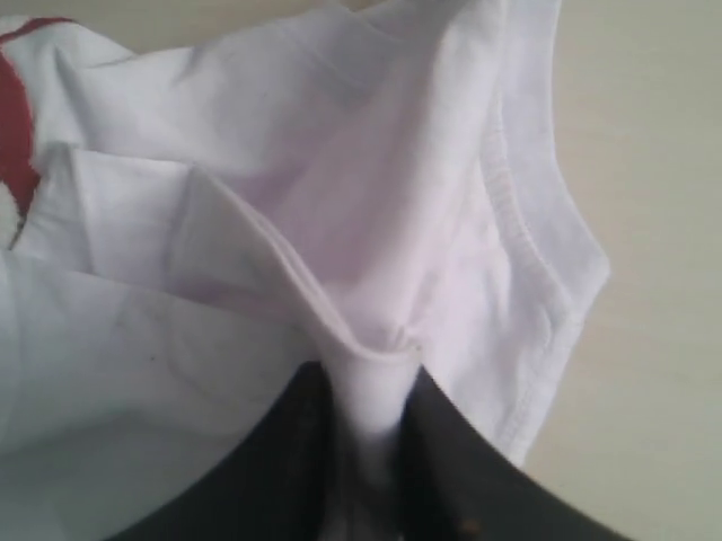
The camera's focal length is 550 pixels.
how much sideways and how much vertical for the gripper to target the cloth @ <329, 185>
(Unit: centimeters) 1.1 left, then 2.7 up
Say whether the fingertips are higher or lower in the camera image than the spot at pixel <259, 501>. higher
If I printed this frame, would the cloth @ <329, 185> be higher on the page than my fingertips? yes
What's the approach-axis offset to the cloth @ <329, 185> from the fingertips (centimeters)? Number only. 8.5
